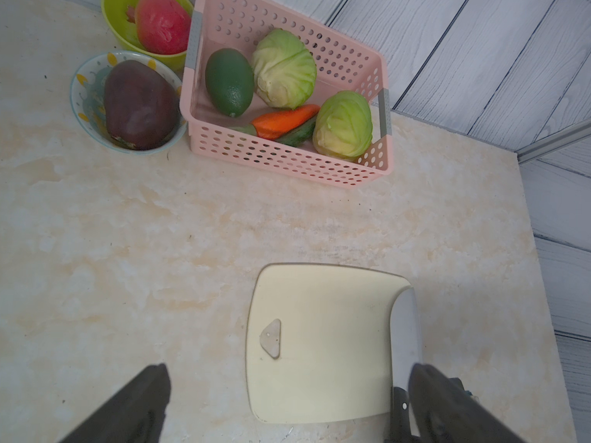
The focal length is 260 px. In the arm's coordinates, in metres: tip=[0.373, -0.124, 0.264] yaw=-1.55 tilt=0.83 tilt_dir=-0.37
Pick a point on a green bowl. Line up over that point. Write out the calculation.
Green bowl: pixel (122, 0)
Spot straight below the gripper: (199, 318)
Gap right in the picture ≈ -0.129 m
Gap up in the picture ≈ 0.372 m
Picture right, in the arm's axes = (cos(yaw), sin(yaw)) = (cos(-1.55), sin(-1.55)) = (0.021, -1.000)
Picture up, in the arm's axes = (-sin(yaw), cos(yaw)) = (1.000, 0.021)
Move = gap right × picture right + gap up × picture up = -0.129 × (0.021, -1.000) + 0.372 × (1.000, 0.021) = (0.369, 0.137) m
Goal = tip + move = (0.373, -0.124) + (0.369, 0.137) = (0.742, 0.013) m
Distance to move = √(0.369² + 0.137²) = 0.394 m
Lined up already (within 0.02 m)? 0.394 ≥ 0.02, so no
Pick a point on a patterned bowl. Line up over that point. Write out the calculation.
Patterned bowl: pixel (88, 80)
Spot straight below the gripper: (199, 318)
Gap right in the picture ≈ -0.142 m
Gap up in the picture ≈ 0.240 m
Picture right, in the arm's axes = (cos(yaw), sin(yaw)) = (cos(-1.55), sin(-1.55)) = (0.021, -1.000)
Picture up, in the arm's axes = (-sin(yaw), cos(yaw)) = (1.000, 0.021)
Move = gap right × picture right + gap up × picture up = -0.142 × (0.021, -1.000) + 0.240 × (1.000, 0.021) = (0.237, 0.147) m
Goal = tip + move = (0.373, -0.124) + (0.237, 0.147) = (0.610, 0.023) m
Distance to move = √(0.237² + 0.147²) = 0.279 m
Lined up already (within 0.02 m)? 0.279 ≥ 0.02, so no
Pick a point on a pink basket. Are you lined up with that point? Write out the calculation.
Pink basket: pixel (235, 16)
Spot straight below the gripper: (199, 318)
Gap right in the picture ≈ 0.015 m
Gap up in the picture ≈ 0.390 m
Picture right, in the arm's axes = (cos(yaw), sin(yaw)) = (cos(-1.55), sin(-1.55)) = (0.021, -1.000)
Picture up, in the arm's axes = (-sin(yaw), cos(yaw)) = (1.000, 0.021)
Move = gap right × picture right + gap up × picture up = 0.015 × (0.021, -1.000) + 0.390 × (1.000, 0.021) = (0.390, -0.007) m
Goal = tip + move = (0.373, -0.124) + (0.390, -0.007) = (0.763, -0.131) m
Distance to move = √(0.390² + (-0.007)²) = 0.390 m
Lined up (within 0.02 m)? 0.390 ≥ 0.02, so no
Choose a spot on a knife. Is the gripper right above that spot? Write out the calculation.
Knife: pixel (405, 316)
Spot straight below the gripper: (199, 318)
Gap right in the picture ≈ 0.328 m
Gap up in the picture ≈ -0.007 m
Picture right, in the arm's axes = (cos(yaw), sin(yaw)) = (cos(-1.55), sin(-1.55)) = (0.021, -1.000)
Picture up, in the arm's axes = (-sin(yaw), cos(yaw)) = (1.000, 0.021)
Move = gap right × picture right + gap up × picture up = 0.328 × (0.021, -1.000) + (-0.007) × (1.000, 0.021) = (0.000, -0.328) m
Goal = tip + move = (0.373, -0.124) + (0.000, -0.328) = (0.373, -0.452) m
Distance to move = √(0.000² + (-0.328)²) = 0.328 m
Lined up (within 0.02 m)? 0.328 ≥ 0.02, so no
